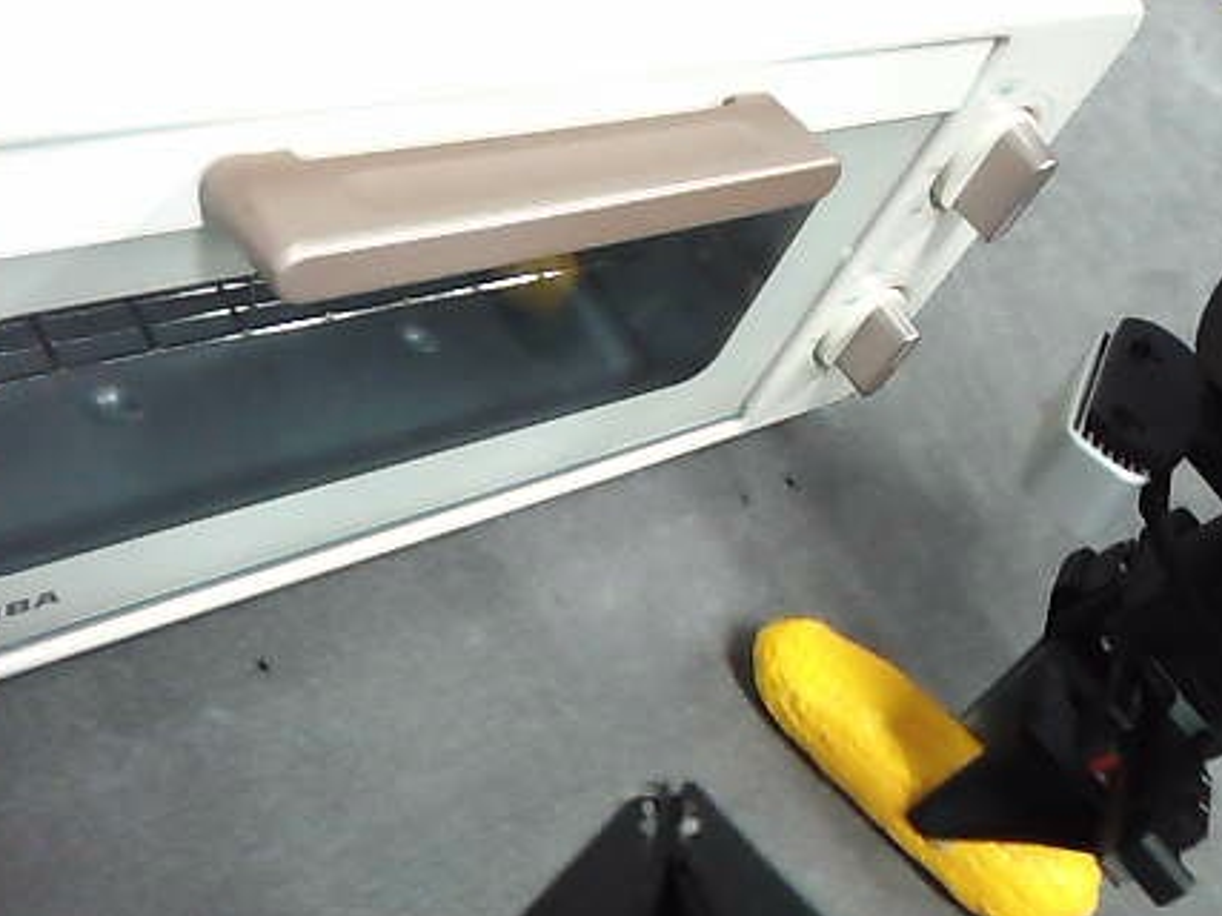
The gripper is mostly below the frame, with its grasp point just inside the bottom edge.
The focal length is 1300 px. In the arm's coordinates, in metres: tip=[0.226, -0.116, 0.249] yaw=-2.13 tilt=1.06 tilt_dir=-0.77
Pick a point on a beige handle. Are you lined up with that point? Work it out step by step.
Beige handle: pixel (333, 227)
Going straight down, the gripper lands: below the picture
Offset right in the picture ≈ -0.046 m
Offset up in the picture ≈ 0.126 m
Picture right, in the arm's axes = (cos(yaw), sin(yaw)) = (cos(-2.13), sin(-2.13)) = (-0.531, -0.848)
Picture up, in the arm's axes = (-sin(yaw), cos(yaw)) = (0.848, -0.531)
Move = offset right · picture right + offset up · picture up = -0.046 · (-0.531, -0.848) + 0.126 · (0.848, -0.531) = (0.131, -0.028) m
Goal = tip + move = (0.226, -0.116) + (0.131, -0.028) = (0.357, -0.144) m
Length of the move = √(0.131² + (-0.028)²) = 0.134 m
Lined up (within 0.02 m)? 0.134 ≥ 0.02, so no
